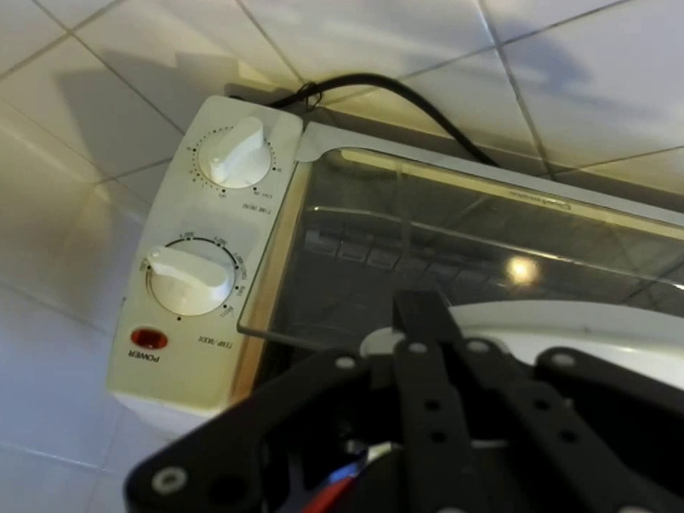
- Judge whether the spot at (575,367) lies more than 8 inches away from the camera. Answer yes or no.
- No
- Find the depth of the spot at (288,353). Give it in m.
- I'd say 0.258 metres.
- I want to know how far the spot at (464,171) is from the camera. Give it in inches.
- Maybe 12.1 inches.
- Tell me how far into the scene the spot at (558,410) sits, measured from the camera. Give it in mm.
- Estimated at 96 millimetres.
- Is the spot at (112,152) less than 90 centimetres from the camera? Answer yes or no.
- Yes
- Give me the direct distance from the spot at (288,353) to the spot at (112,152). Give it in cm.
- 25.2 centimetres
